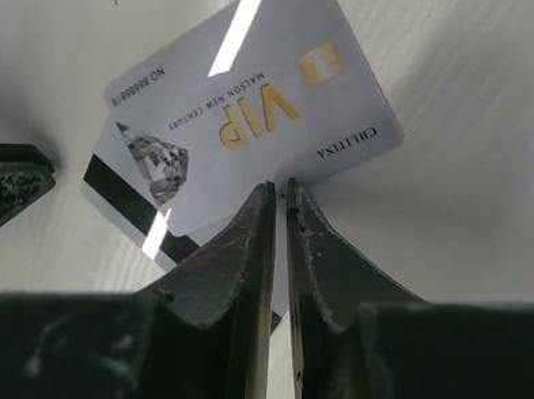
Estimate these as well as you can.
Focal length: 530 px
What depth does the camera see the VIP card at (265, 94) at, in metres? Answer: 0.147 metres.
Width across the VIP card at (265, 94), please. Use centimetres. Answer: 5.1 centimetres.
